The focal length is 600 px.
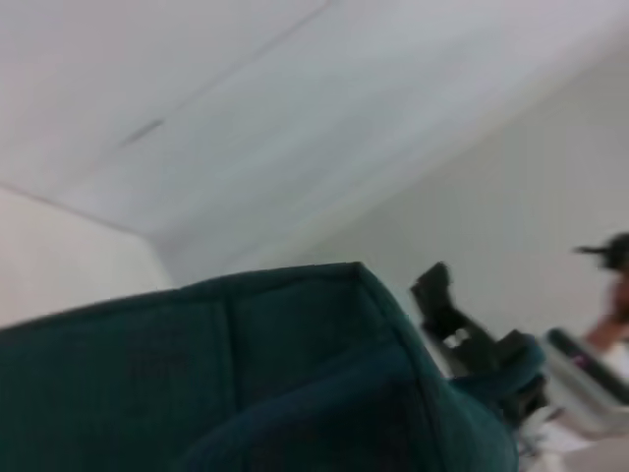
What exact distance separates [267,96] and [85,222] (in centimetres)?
24.2

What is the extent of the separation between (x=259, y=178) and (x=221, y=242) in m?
0.221

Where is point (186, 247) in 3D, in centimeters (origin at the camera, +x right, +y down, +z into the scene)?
(-20.1, 1.4, 98.3)

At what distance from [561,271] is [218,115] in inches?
43.93

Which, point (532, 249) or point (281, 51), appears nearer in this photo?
point (281, 51)

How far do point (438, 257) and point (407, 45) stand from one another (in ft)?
2.771

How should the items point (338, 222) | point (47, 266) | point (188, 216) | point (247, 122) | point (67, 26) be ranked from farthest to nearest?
point (338, 222), point (188, 216), point (247, 122), point (47, 266), point (67, 26)

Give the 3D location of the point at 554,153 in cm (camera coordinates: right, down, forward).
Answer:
(61.2, -21.1, 150.1)

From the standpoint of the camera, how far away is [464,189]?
1.521 metres

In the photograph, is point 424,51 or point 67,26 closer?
point 67,26

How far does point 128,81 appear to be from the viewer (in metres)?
0.511

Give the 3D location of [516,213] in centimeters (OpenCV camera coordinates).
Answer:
(51.8, -6.2, 150.0)

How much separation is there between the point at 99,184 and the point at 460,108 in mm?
730

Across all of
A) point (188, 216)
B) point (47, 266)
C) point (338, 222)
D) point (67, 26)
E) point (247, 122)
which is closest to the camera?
point (67, 26)

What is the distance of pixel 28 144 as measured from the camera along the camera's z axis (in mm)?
516

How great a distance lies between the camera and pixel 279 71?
63.3cm

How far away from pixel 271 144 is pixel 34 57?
1.287 ft

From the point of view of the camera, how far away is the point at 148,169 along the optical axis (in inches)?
26.53

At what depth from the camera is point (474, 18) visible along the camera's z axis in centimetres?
78.4

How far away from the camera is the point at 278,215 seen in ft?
3.629

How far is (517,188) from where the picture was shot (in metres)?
1.505

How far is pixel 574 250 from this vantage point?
147.6 cm

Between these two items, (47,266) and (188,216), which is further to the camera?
(188,216)
